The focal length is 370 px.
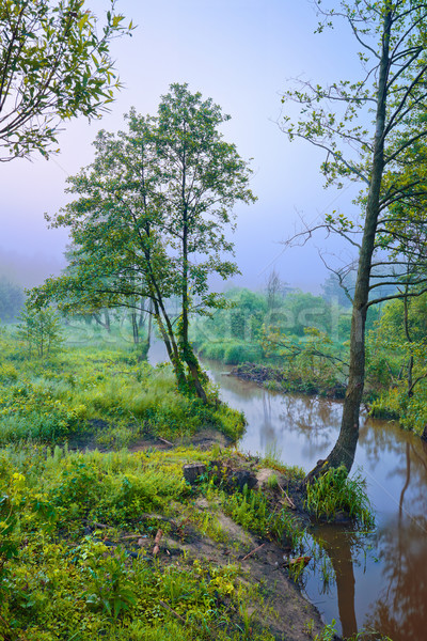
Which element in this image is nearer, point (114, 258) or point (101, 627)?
point (101, 627)

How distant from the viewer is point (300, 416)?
16031mm

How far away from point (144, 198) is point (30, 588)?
1098cm

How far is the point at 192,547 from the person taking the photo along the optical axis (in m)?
5.36

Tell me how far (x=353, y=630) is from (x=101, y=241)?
11070 mm

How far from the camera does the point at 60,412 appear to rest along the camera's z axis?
9711 mm

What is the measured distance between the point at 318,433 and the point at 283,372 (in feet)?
20.0

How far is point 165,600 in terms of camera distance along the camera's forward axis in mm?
4086

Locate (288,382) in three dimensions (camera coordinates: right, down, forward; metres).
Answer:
(3.97, 3.29, 19.55)

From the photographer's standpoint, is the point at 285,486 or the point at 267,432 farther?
the point at 267,432

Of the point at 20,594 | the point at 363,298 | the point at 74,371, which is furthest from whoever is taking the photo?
the point at 74,371

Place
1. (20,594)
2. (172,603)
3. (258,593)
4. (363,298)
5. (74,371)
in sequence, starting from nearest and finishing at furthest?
(20,594) < (172,603) < (258,593) < (363,298) < (74,371)

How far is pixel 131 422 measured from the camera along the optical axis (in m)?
11.1

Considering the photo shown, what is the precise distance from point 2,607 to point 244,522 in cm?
421

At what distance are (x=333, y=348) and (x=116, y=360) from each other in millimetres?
15733

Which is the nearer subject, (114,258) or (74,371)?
(114,258)

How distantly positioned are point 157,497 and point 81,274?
275 inches

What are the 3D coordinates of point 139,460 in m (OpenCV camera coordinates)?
(-1.51, 2.85, 7.53)

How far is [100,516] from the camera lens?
5.34 m

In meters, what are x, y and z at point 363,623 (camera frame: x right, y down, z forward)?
(2.13, 4.30, 5.26)

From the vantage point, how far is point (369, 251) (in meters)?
7.47

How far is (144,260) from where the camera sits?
473 inches

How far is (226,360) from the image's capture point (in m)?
27.3
